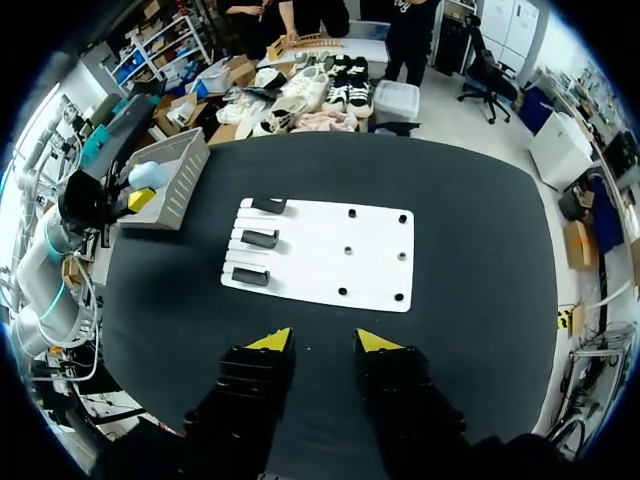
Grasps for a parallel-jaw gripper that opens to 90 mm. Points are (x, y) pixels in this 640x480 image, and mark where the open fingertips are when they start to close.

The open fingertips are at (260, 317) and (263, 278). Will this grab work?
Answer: No

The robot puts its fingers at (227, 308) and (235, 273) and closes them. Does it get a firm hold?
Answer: No

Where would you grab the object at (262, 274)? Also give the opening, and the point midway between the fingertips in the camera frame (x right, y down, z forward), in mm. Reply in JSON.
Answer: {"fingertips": [[253, 292], [258, 265]], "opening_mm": 42, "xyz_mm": [-103, 42, 306]}

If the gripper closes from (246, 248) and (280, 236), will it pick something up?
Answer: No

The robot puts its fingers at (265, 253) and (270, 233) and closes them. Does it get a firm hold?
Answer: Yes

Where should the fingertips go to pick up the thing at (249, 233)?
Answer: [[261, 254], [267, 230]]

